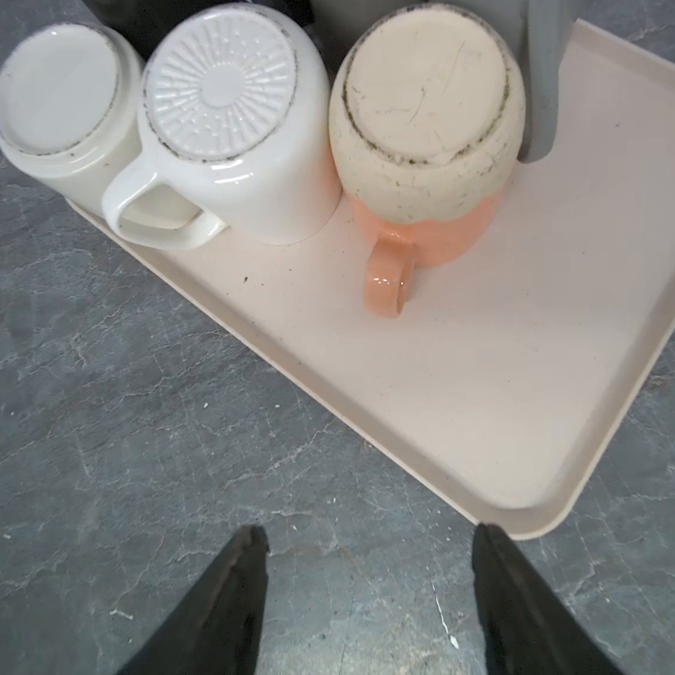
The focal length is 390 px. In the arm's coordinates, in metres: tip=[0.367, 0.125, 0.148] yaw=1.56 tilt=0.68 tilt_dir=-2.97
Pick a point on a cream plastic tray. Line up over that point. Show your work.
Cream plastic tray: at (490, 387)
Where the gripper would land: (398, 466)
Error right in the image ≈ 0.054 m
Error up in the image ≈ 0.041 m
Image right, in the arm's axes = (cos(yaw), sin(yaw)) = (cos(1.56), sin(1.56)) = (0.011, 1.000)
Image up, in the arm's axes = (-sin(yaw), cos(yaw)) = (-1.000, 0.011)
Move = error right × image right + error up × image up = 0.054 × (0.011, 1.000) + 0.041 × (-1.000, 0.011) = (-0.040, 0.054) m
Goal = tip + move = (0.367, 0.125) + (-0.040, 0.054) = (0.327, 0.179) m
Length of the move = √((-0.040)² + 0.054²) = 0.067 m
Lined up to begin with (within 0.02 m)? 0.067 ≥ 0.02, so no
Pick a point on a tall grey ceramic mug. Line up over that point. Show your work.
Tall grey ceramic mug: at (529, 2)
Where the gripper would land: (398, 466)
Error right in the image ≈ 0.065 m
Error up in the image ≈ 0.189 m
Image right, in the arm's axes = (cos(yaw), sin(yaw)) = (cos(1.56), sin(1.56)) = (0.011, 1.000)
Image up, in the arm's axes = (-sin(yaw), cos(yaw)) = (-1.000, 0.011)
Move = error right × image right + error up × image up = 0.065 × (0.011, 1.000) + 0.189 × (-1.000, 0.011) = (-0.188, 0.067) m
Goal = tip + move = (0.367, 0.125) + (-0.188, 0.067) = (0.179, 0.192) m
Length of the move = √((-0.188)² + 0.067²) = 0.200 m
Lined up to begin with (within 0.02 m)? 0.200 ≥ 0.02, so no
